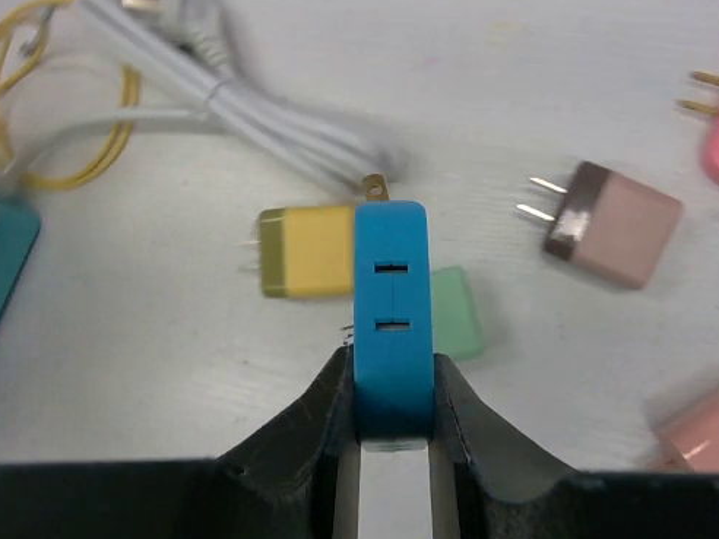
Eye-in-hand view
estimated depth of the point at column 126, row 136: 31.8 cm
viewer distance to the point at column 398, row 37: 27.9 cm
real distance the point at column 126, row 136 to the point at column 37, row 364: 13.6 cm
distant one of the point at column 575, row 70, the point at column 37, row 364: the point at column 37, row 364
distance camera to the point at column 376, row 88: 28.1 cm
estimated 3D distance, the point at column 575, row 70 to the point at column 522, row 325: 11.7 cm
